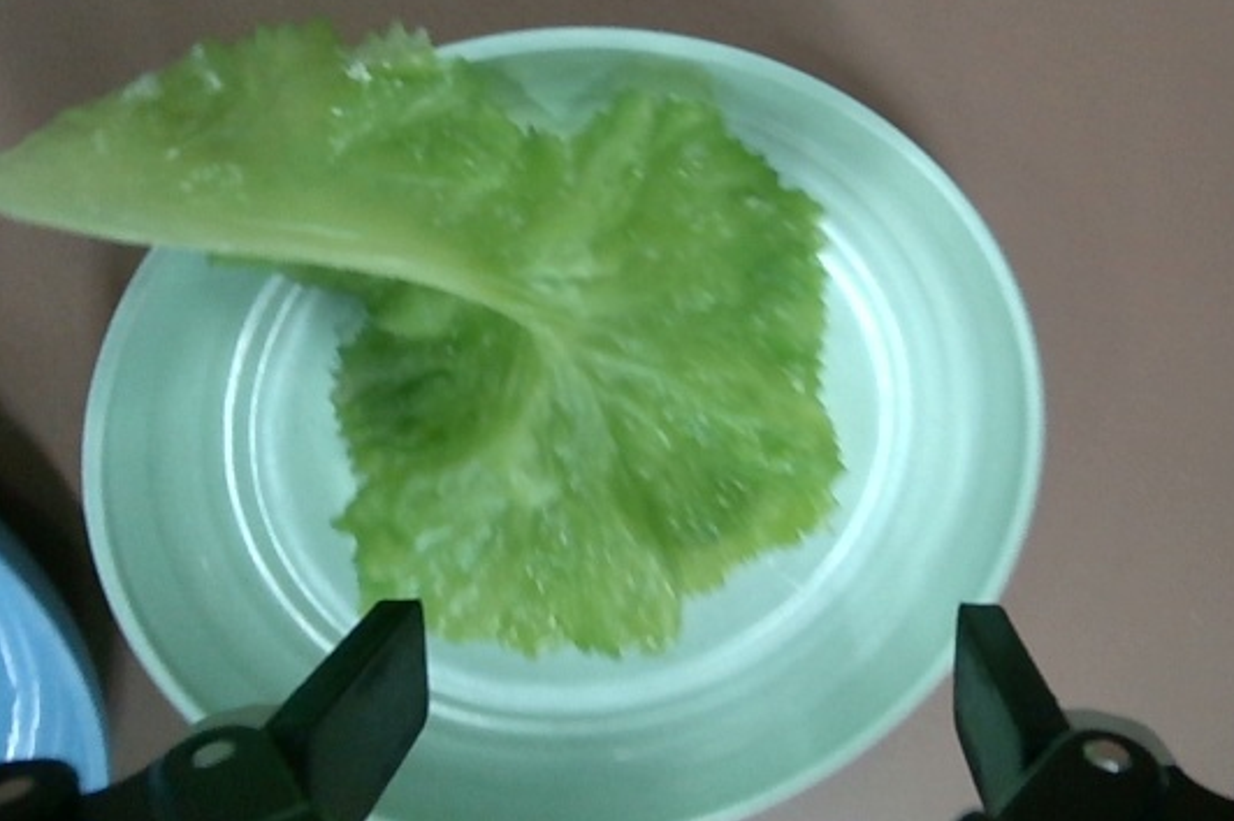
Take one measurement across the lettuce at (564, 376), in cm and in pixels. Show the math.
True span ≈ 14.7 cm
Edges: (248, 38), (739, 563)
Apparent span = √((739 - 248)² + (563 - 38)²) = 719 px
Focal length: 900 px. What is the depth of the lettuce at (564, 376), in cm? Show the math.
Depth = focal length · true span / apparent span = 900 · 14.7 / 719 = 18.4 cm
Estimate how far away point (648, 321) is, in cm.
19.0
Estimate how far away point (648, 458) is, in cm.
20.1
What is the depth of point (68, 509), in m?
0.198
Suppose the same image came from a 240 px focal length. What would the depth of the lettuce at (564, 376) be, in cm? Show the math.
Depth = focal length · true span / apparent span = 240 · 14.7 / 719 = 4.9 cm
